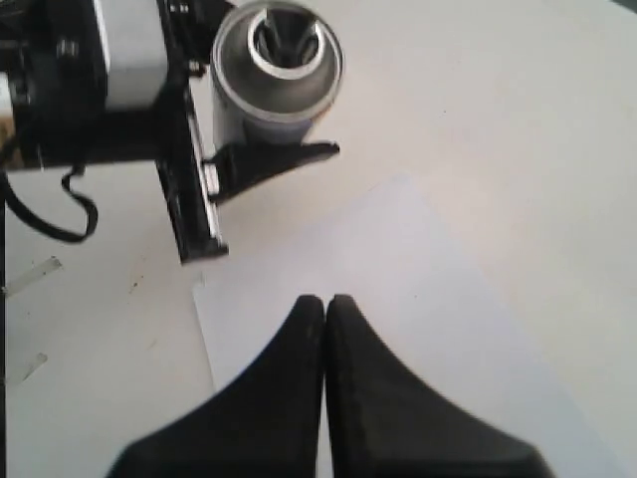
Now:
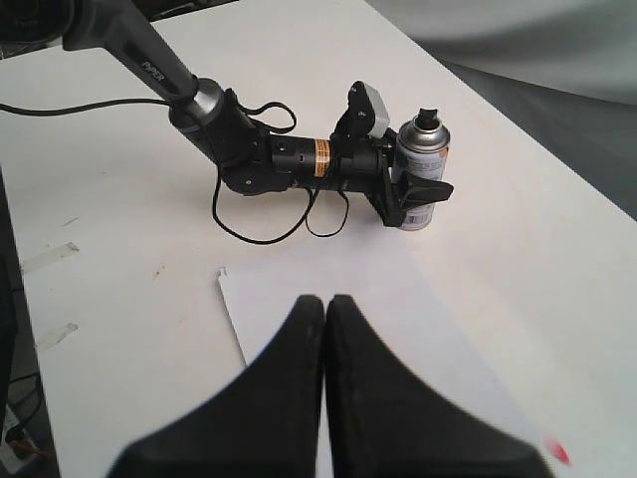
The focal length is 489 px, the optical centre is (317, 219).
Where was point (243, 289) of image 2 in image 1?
[224, 298]
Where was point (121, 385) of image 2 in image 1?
[79, 431]
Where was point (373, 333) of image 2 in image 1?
on the gripper
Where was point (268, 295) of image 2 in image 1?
[252, 304]
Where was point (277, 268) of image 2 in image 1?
[266, 266]
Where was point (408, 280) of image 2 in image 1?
[440, 267]
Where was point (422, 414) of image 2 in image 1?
on the gripper
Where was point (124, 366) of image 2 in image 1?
[85, 407]
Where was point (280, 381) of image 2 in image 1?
on the gripper
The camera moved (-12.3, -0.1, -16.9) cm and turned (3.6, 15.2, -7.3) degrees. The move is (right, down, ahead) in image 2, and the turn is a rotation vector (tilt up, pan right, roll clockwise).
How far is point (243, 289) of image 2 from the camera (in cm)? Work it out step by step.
Match in image 1: (224, 298)
Lens distortion: small
Without the rotation = (224, 298) rotated by (-3.6, -15.2, 7.3) degrees = (64, 316)
Parallax in x = 64 - 243 = -179 px
Pixels from centre = 64 - 317 = -253 px
Depth = (focal length * move right - pixels from centre * move ahead) / parallax = (489 * (-12.3) - (-253) * (-16.9)) / (-179) = (-6014.7 - 4275.7) / (-179) = -10290.4 / (-179) = 57.5 cm
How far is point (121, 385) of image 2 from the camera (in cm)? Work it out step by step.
Match in image 1: (79, 431)
Lens distortion: small
Without the rotation = (79, 431) rotated by (-3.6, -15.2, 7.3) degrees = (-159, 468)
Parallax in x = -159 - 121 = -280 px
Pixels from centre = -159 - 317 = -476 px
Depth = (focal length * move right - pixels from centre * move ahead) / parallax = (489 * (-12.3) - (-476) * (-16.9)) / (-280) = (-6014.7 - 8044.4) / (-280) = -14059.1 / (-280) = 50.2 cm
